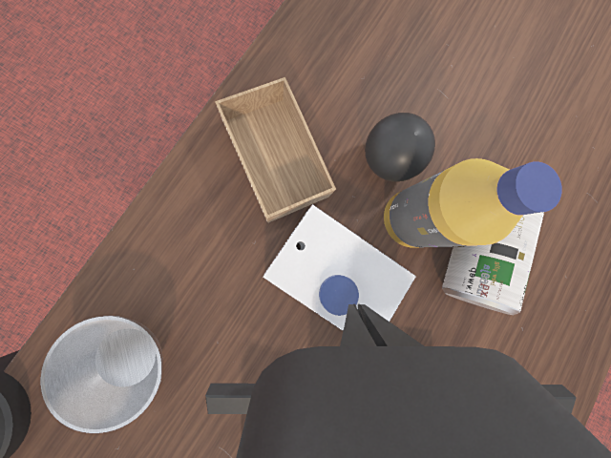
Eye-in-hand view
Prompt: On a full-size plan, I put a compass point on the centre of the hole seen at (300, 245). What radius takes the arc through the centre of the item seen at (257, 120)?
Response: 9.8 cm

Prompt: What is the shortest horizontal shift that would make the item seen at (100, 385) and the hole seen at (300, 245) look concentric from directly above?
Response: 19.4 cm

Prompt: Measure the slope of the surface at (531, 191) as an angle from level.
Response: 0 degrees

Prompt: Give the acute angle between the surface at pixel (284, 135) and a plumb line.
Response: 90 degrees

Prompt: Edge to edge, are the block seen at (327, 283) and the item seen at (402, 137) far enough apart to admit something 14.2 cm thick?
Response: No

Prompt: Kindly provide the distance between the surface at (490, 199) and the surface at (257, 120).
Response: 22.8 cm

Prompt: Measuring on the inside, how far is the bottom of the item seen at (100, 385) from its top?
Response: 3.4 cm

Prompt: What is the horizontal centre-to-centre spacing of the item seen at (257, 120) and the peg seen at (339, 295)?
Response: 15.0 cm

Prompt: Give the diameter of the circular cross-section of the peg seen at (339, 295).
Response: 3.5 cm

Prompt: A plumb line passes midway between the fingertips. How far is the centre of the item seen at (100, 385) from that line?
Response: 19.8 cm

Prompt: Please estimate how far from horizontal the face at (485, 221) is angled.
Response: 55 degrees

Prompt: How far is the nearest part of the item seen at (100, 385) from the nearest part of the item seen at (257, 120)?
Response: 13.9 cm

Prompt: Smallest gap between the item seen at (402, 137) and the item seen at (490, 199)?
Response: 0.7 cm

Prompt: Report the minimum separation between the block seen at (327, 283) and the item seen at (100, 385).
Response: 10.5 cm

